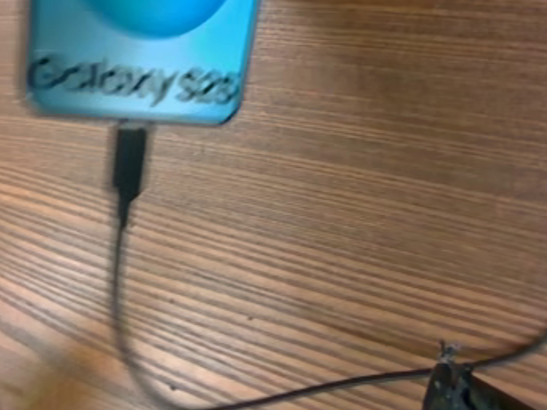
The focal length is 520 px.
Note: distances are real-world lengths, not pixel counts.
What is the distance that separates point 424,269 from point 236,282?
0.324 ft

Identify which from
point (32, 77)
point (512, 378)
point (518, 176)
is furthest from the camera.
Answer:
point (512, 378)

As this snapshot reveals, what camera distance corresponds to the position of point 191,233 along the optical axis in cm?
30.3

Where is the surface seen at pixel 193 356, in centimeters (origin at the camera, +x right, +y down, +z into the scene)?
(-5.0, 9.4, 32.1)

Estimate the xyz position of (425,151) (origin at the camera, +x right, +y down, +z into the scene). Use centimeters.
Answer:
(6.8, -2.5, 25.6)

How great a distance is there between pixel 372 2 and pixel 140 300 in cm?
21.6

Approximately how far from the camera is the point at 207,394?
1.062 ft

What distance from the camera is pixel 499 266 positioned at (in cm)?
25.8

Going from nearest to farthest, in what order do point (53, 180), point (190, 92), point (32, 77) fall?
point (32, 77), point (190, 92), point (53, 180)

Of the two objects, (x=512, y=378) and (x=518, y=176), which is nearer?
(x=518, y=176)

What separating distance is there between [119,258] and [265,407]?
126 millimetres

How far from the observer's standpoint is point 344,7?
0.252 metres

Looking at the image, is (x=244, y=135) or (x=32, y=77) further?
(x=244, y=135)

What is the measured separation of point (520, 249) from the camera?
0.833ft

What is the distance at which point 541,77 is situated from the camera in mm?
237

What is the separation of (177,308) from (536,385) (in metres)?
0.186

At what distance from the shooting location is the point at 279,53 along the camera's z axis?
26.5 cm

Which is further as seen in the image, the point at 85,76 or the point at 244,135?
the point at 244,135

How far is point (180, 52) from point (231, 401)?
0.778 feet

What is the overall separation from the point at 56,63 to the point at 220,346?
8.63 inches

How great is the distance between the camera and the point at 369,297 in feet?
0.916

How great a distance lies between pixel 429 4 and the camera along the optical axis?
24.2 cm

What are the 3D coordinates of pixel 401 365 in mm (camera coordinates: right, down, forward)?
(63, 82, 283)
